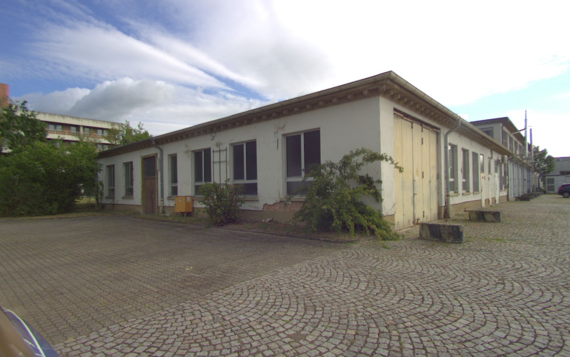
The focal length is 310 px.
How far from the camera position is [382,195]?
8547mm

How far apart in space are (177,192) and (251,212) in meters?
7.05

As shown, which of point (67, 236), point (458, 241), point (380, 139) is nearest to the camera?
point (458, 241)

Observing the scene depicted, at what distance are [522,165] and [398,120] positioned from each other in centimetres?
4476

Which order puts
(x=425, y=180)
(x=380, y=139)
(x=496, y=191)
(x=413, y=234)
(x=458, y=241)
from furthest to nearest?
1. (x=496, y=191)
2. (x=425, y=180)
3. (x=413, y=234)
4. (x=380, y=139)
5. (x=458, y=241)

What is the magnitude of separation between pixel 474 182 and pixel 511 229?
27.6 ft

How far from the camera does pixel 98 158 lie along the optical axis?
23084 millimetres

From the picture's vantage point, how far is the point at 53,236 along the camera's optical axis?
10457mm

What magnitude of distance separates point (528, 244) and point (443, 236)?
5.89 feet

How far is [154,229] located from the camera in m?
11.2

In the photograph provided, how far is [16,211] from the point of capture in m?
17.4

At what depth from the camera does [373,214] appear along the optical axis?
848 cm

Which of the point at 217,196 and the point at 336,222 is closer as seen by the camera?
the point at 336,222

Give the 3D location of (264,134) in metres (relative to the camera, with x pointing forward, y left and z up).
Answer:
(11.56, 0.76, 1.58)

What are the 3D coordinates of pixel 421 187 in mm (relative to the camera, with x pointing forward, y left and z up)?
(11307, -4925, -311)

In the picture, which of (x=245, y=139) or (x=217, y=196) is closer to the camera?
(x=217, y=196)

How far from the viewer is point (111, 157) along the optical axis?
21.7 meters

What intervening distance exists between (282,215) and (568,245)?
757 cm

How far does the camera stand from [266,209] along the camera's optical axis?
11479 mm

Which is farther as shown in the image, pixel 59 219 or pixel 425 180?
pixel 59 219

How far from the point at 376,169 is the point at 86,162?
749 inches

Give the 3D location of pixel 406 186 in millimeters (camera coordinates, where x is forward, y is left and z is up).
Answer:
(10177, -3942, -243)

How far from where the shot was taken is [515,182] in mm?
36189
